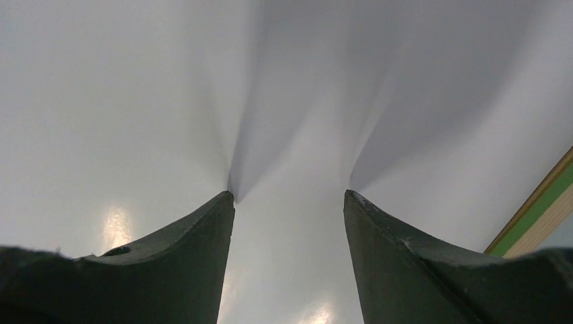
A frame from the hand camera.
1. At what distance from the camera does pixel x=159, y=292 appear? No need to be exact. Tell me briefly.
The camera sees pixel x=159, y=292 at a depth of 6 centimetres.
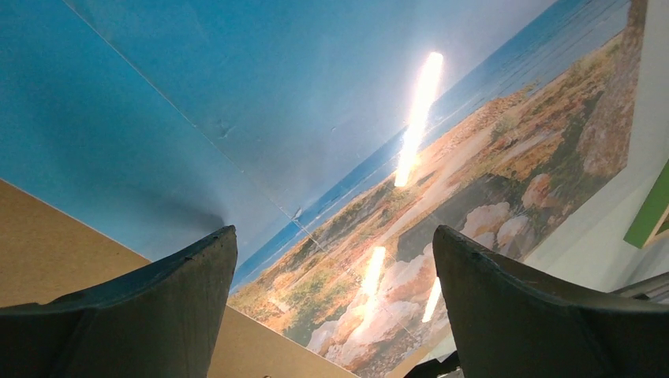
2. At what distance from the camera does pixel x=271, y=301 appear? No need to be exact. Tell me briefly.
The camera sees pixel x=271, y=301 at a depth of 19 centimetres.
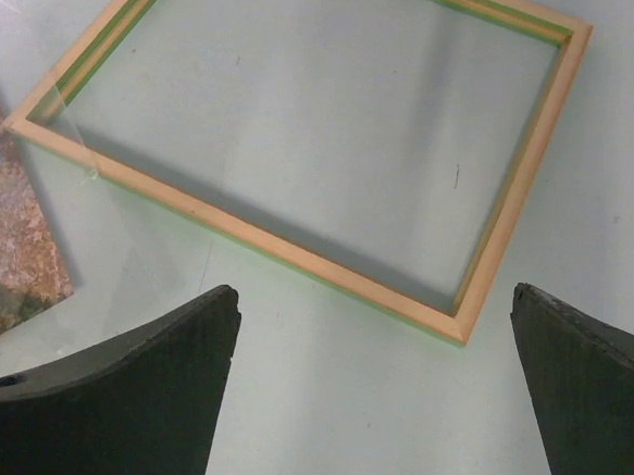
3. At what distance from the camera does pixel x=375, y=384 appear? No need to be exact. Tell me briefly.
The camera sees pixel x=375, y=384 at a depth of 35 centimetres.
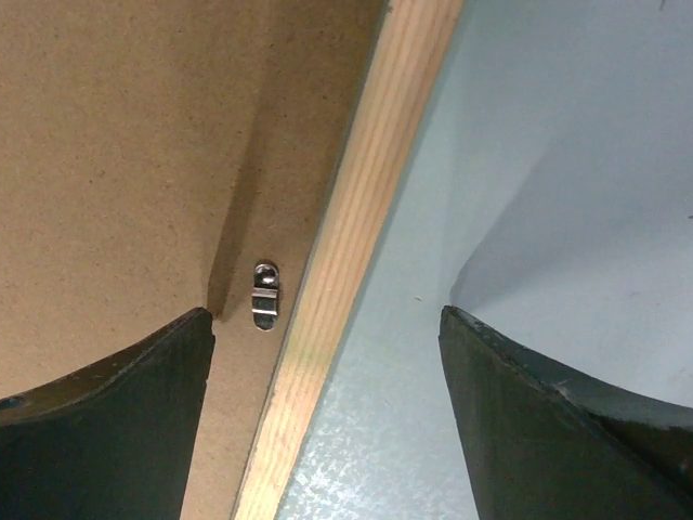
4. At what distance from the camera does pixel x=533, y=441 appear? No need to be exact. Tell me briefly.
The camera sees pixel x=533, y=441 at a depth of 8 centimetres.
